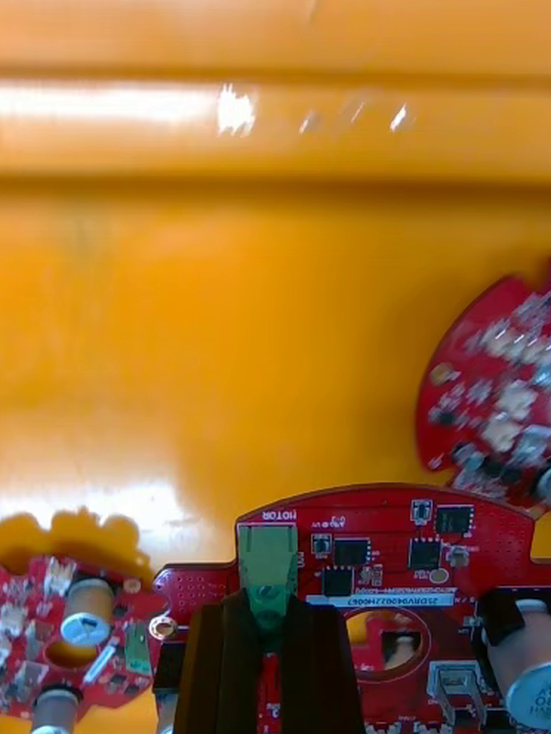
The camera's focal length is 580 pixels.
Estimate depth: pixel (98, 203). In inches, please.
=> 6.4
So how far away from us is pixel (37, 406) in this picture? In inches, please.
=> 7.4
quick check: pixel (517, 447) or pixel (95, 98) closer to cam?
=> pixel (95, 98)
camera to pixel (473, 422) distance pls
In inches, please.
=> 6.9
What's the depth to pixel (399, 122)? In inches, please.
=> 6.1
